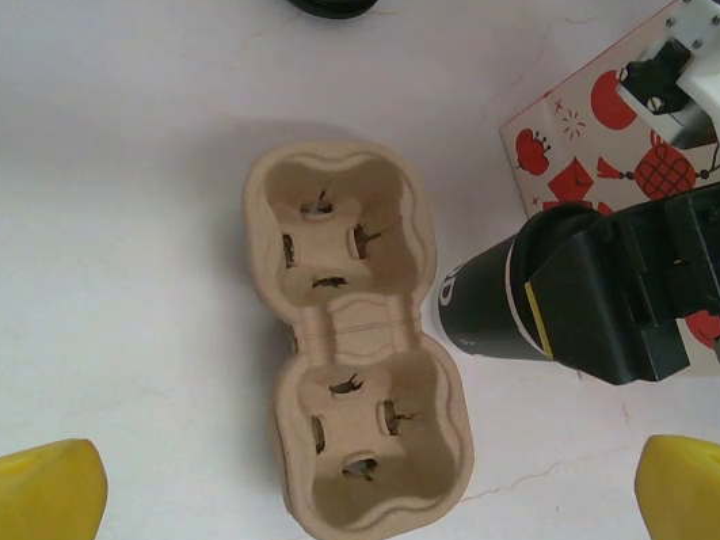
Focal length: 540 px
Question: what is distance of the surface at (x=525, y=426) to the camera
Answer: Approx. 14.9 inches.

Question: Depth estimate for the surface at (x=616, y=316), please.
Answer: Approx. 7.8 inches.

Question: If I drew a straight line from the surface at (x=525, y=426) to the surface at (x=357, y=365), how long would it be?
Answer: Approx. 6.5 inches.

